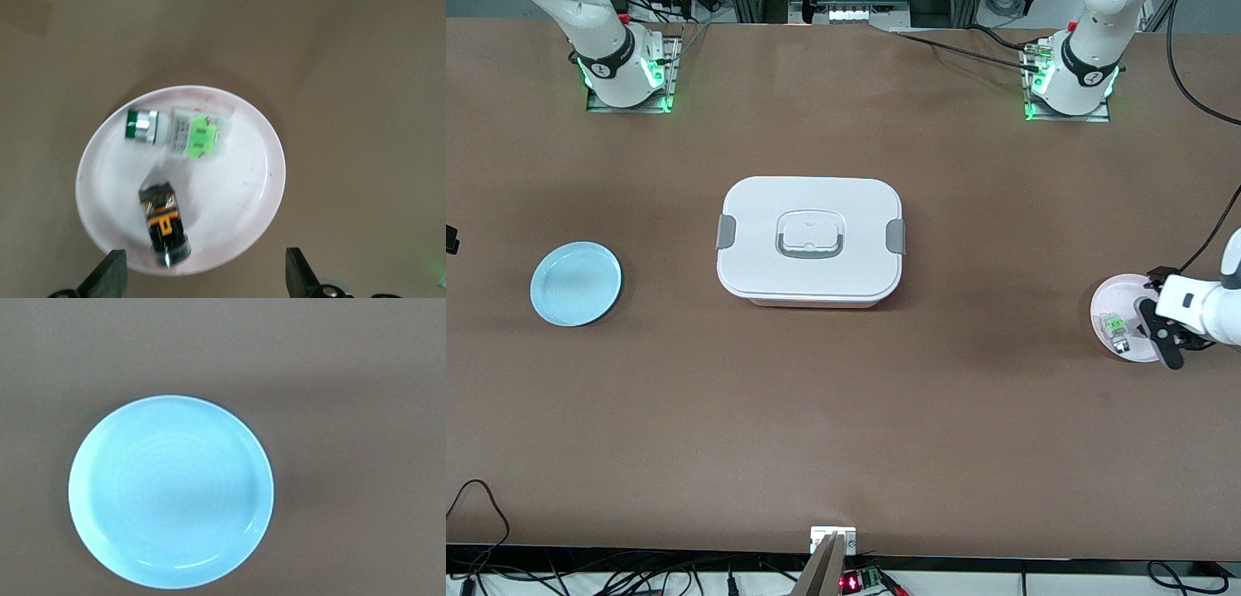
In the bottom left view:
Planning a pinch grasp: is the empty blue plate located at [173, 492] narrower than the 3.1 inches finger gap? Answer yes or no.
no
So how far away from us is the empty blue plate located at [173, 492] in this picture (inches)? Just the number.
20.0
